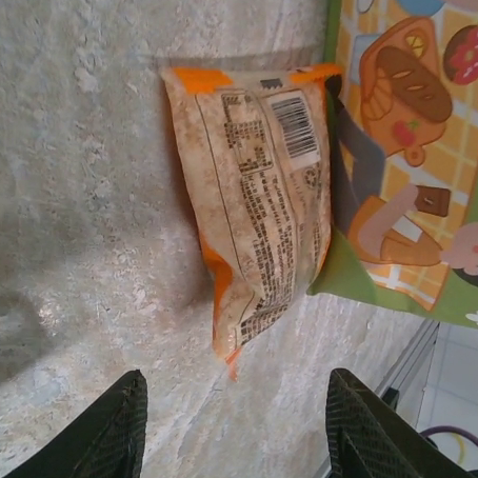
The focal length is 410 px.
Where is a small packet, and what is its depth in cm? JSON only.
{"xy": [252, 136], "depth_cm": 12.3}
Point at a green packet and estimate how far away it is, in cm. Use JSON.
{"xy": [449, 116], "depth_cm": 12.4}
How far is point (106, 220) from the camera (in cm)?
10.5
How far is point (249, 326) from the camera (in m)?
0.13
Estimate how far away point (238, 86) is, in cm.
12.1
